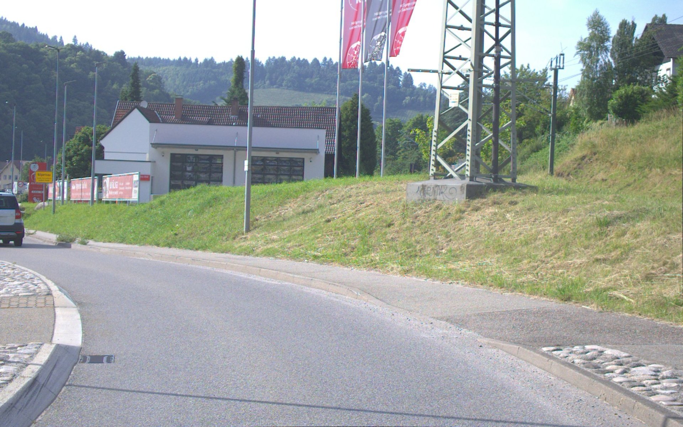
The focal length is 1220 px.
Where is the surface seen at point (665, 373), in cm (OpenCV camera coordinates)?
(250, 125, 934)

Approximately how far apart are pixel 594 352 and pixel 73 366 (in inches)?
171

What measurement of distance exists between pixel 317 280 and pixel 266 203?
12318 mm

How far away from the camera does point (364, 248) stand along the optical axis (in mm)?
24187

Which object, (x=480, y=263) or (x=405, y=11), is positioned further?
(x=405, y=11)

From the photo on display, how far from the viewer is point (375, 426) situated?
767 cm

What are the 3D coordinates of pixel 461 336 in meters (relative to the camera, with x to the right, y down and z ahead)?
(1.26, 1.30, 12.56)

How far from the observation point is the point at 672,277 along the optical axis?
598 inches

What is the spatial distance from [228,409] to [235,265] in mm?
16160

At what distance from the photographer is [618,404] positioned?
28.0ft

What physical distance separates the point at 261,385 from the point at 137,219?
31.0 metres

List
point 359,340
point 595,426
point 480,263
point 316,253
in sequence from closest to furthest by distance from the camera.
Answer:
point 595,426, point 359,340, point 480,263, point 316,253

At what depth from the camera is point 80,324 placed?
1311cm

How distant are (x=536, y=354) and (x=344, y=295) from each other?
679 cm

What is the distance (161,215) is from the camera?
37.5 metres

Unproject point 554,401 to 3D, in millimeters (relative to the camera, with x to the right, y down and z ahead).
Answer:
(1538, 1364, 8714)

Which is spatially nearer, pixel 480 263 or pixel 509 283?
pixel 509 283

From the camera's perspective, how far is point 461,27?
84.1 ft

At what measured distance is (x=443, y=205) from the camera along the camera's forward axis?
977 inches

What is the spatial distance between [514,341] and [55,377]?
4602mm

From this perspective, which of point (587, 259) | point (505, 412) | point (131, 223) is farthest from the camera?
point (131, 223)

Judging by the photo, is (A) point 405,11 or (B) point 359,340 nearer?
(B) point 359,340

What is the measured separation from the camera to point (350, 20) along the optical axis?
4005cm
